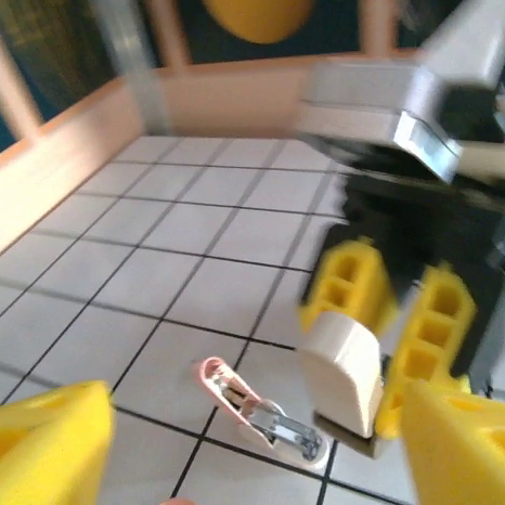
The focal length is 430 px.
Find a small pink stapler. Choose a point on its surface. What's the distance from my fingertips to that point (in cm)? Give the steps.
Where the fingertips would meet: at (254, 403), depth ≈ 9.4 cm
Small pink stapler: at (297, 444), depth ≈ 30.5 cm
Forward = object depth - fingertip depth = 30.5 - 9.4 = 21.1 cm
Right of the fingertips ≈ 3.4 cm
Down from the fingertips ≈ 10.7 cm
Distance = √(forward² + right² + down²) = √(21.1² + 3.4² + 10.7²) = 23.9 cm
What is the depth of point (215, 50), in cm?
72.6
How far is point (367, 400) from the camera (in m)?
0.14
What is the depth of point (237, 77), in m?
0.74
